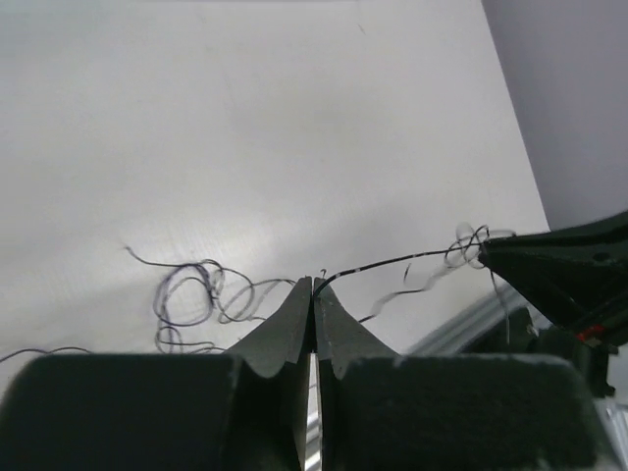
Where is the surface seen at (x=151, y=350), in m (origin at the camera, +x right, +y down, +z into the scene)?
(-0.137, 0.098, 0.349)

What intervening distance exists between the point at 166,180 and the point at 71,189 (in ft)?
0.26

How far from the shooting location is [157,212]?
364 millimetres

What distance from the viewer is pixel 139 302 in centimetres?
34.9

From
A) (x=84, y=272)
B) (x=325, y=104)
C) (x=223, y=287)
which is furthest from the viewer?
(x=325, y=104)

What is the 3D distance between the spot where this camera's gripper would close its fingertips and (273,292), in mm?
263

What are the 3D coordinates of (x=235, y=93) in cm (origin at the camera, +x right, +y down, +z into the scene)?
(-7.2, -16.4, 41.4)

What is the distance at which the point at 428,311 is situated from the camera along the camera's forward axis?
19.83 inches

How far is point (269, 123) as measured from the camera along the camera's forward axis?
42.7 cm

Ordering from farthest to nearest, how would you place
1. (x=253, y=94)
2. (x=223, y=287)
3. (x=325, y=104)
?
(x=325, y=104) → (x=253, y=94) → (x=223, y=287)

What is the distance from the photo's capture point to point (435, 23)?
1.905 ft

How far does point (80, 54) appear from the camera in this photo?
350mm

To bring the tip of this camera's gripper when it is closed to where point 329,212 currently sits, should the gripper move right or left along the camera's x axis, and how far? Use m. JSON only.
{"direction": "right", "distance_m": 0.033}

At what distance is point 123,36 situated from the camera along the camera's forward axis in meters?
0.37

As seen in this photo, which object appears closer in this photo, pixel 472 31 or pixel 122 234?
pixel 122 234

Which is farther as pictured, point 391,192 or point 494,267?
point 391,192

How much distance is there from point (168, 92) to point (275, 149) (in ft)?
0.40

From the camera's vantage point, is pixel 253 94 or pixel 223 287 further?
pixel 253 94

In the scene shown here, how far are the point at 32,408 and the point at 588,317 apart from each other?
326 mm

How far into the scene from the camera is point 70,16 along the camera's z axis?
1.147ft

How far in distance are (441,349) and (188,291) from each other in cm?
34.4

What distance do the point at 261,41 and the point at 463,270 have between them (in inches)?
15.81

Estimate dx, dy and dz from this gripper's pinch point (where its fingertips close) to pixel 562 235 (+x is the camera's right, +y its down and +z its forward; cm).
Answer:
(19.2, -2.3, 11.8)

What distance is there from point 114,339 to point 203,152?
0.20 meters

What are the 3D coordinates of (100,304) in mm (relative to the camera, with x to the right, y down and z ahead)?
(-176, 54, 334)

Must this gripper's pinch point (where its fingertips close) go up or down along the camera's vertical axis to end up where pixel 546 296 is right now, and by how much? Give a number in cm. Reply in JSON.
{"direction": "down", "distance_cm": 2.3}

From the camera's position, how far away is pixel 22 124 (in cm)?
32.4
